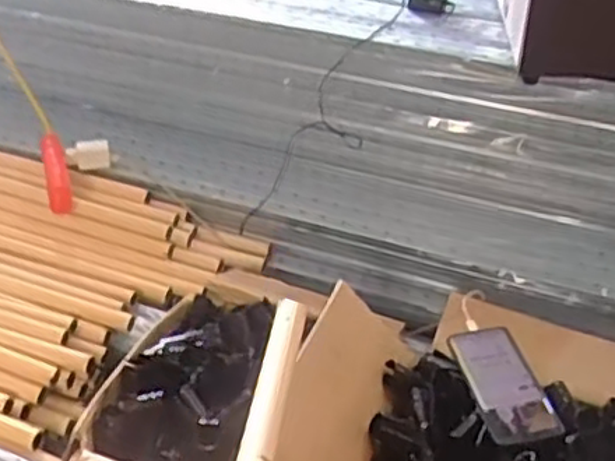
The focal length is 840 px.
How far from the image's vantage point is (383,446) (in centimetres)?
90.2

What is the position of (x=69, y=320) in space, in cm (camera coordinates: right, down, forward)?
(-33.7, 12.7, 116.4)

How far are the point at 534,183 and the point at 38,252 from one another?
0.802 meters

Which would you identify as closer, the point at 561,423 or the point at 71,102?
the point at 561,423

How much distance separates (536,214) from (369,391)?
1.927 ft

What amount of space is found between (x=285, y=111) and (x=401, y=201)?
248 mm

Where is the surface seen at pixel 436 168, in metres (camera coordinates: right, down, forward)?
(0.212, -0.104, 1.401)

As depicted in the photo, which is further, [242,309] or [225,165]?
[225,165]

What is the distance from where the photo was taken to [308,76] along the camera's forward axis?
137.8 centimetres

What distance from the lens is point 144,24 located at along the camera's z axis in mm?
1409

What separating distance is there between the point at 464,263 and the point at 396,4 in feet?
1.513

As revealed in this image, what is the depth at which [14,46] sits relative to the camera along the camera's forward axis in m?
1.475

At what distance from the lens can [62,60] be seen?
1482 mm

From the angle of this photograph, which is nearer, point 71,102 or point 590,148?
point 590,148

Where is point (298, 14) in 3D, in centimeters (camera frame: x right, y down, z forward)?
(-1.7, -35.8, 137.9)

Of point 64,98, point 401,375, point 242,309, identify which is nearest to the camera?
point 401,375

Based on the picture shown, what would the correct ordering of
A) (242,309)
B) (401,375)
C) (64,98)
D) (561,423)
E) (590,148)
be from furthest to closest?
(64,98)
(590,148)
(242,309)
(401,375)
(561,423)

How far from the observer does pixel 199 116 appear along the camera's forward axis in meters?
1.474

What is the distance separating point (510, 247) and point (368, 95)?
13.07 inches

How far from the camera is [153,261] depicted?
1.317 meters

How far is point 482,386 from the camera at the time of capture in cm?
94.1

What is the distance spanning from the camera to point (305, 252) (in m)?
1.379

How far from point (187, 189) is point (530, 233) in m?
0.559
